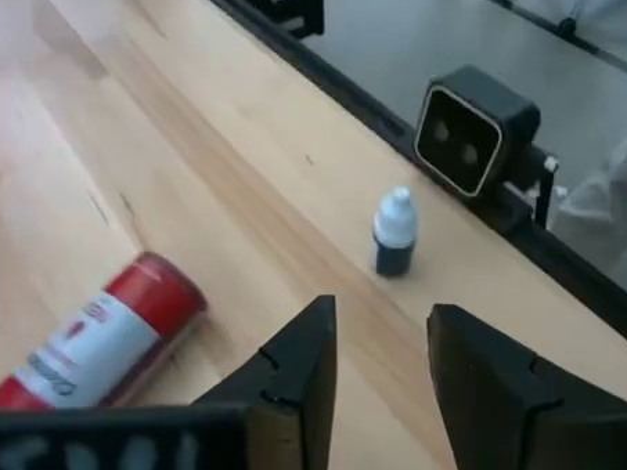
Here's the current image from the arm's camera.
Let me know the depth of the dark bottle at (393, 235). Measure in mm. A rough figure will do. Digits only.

176

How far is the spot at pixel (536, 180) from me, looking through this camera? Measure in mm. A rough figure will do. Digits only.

191

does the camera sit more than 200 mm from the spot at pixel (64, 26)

Yes

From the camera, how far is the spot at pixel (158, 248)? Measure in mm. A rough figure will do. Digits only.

215

